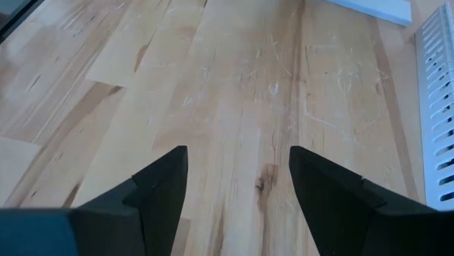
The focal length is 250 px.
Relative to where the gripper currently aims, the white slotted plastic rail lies 227 millimetres right and 16 millimetres up.
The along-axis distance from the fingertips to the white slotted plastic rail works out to 173 millimetres.
